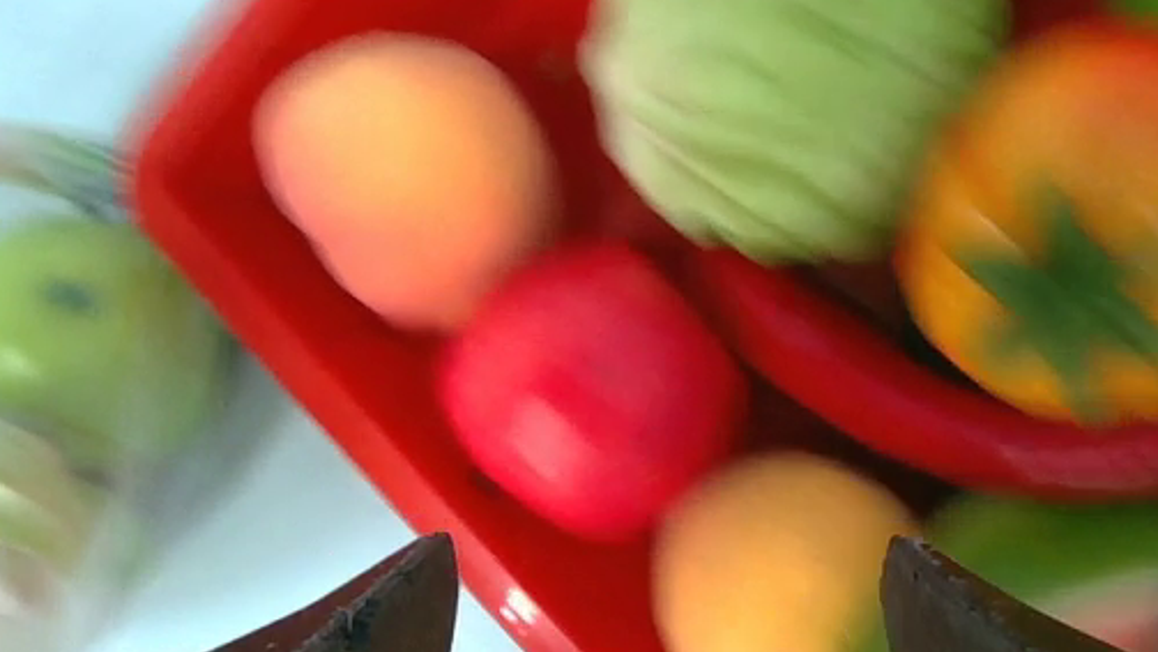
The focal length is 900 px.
**the smooth red round fruit how wide
[inches]**
3

**So how far is the curved red chilli at (945, 411) from the ribbed green cabbage at (793, 65)? [inches]**
3

**Quick one: depth of the curved red chilli? [inches]**
8

**Please tell me the depth of the smooth red round fruit as seen from the camera. [inches]**
9

**From this vantage point, how far off is the ribbed green cabbage? [inches]**
7

